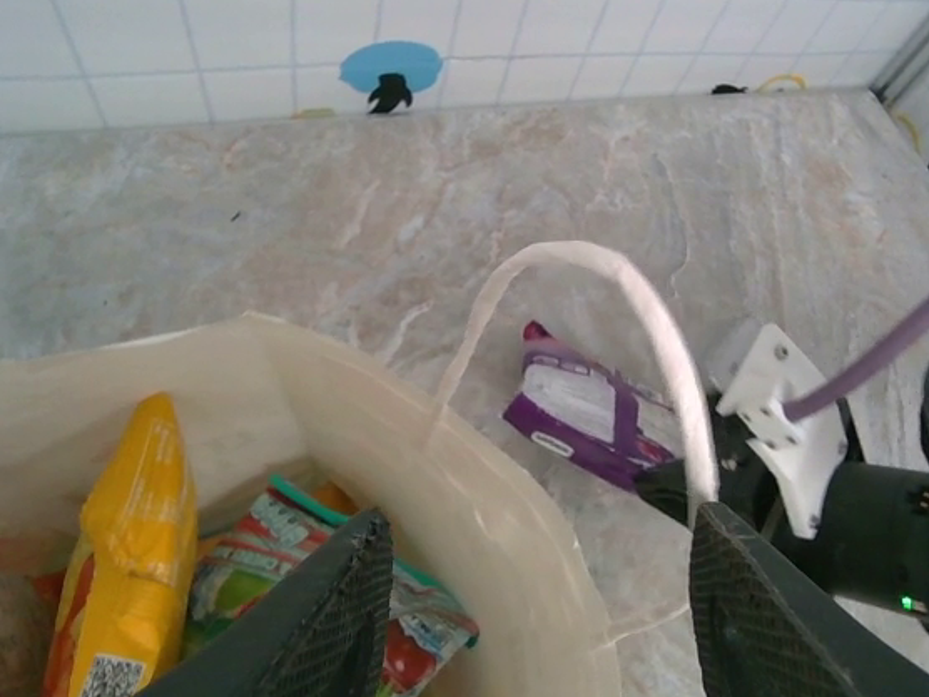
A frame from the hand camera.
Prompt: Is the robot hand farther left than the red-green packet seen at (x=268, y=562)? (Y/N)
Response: N

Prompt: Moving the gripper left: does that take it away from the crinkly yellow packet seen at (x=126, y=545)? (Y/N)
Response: N

